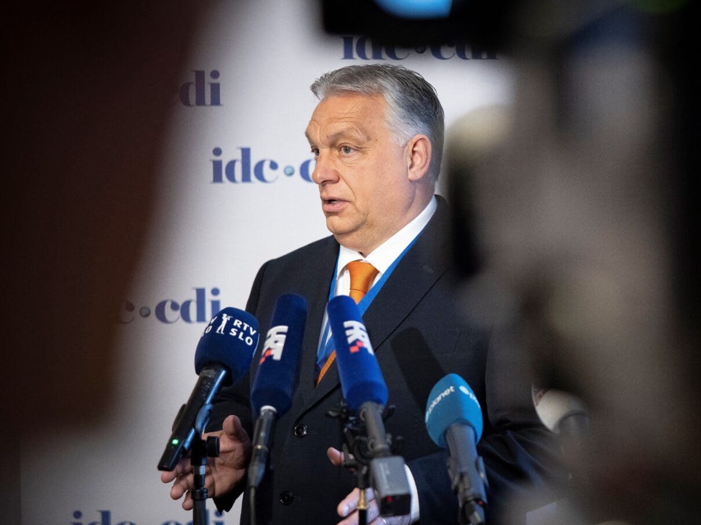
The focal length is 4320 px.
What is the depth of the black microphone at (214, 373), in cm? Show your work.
Opposite edges: (227, 307), (172, 470)
Real span across the view ≈ 21.3 cm
Apparent span = √((227 − 172)² + (470 − 307)²) = 172 px
Distance from the camera = focal length × real span / apparent span = 4320 × 21.3 / 172 = 535.0 cm
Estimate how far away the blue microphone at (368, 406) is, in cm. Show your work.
Opposite edges: (339, 296), (392, 516)
Real span across the view ≈ 27.4 cm
Apparent span = √((392 − 339)² + (516 − 296)²) = 226 px
Distance from the camera = focal length × real span / apparent span = 4320 × 27.4 / 226 = 523.8 cm
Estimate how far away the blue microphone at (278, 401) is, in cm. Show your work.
Opposite edges: (295, 293), (250, 487)
Real span across the view ≈ 24.2 cm
Apparent span = √((295 − 250)² + (487 − 293)²) = 199 px
Distance from the camera = focal length × real span / apparent span = 4320 × 24.2 / 199 = 525.3 cm
